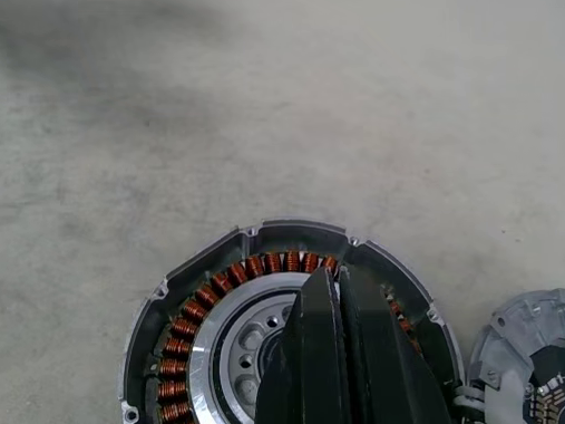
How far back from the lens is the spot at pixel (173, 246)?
It's 15.6 cm away.
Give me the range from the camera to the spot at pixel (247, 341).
Approximately 12.1 cm.
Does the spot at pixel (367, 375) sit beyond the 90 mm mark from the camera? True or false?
false
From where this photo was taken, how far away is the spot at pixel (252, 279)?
That's 13.0 cm.
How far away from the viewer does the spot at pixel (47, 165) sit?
Around 17.2 cm.
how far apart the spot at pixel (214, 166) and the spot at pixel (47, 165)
That's roughly 6.5 cm.
